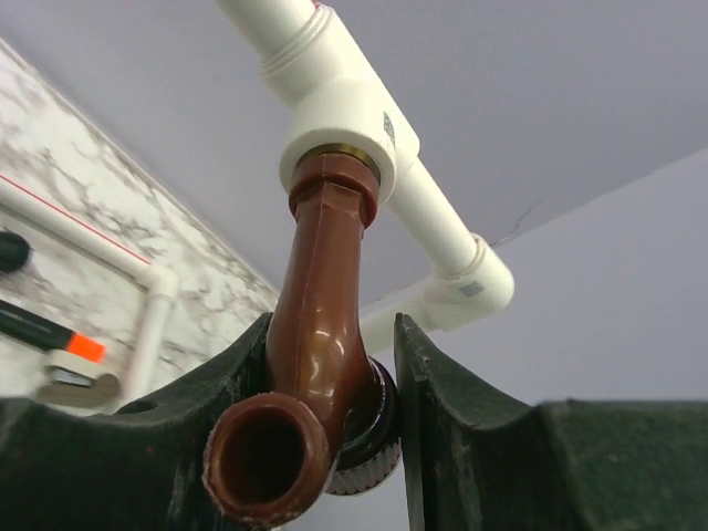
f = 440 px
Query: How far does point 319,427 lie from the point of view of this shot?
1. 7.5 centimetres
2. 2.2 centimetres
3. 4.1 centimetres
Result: 1. 7.5 centimetres
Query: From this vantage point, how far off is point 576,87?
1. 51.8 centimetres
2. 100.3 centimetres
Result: 1. 51.8 centimetres
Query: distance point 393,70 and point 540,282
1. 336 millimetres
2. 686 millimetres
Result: 1. 336 millimetres
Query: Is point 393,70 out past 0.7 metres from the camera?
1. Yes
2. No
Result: 2. No
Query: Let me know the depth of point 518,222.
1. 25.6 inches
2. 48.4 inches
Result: 1. 25.6 inches
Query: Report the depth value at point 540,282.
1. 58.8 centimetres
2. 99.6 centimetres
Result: 1. 58.8 centimetres
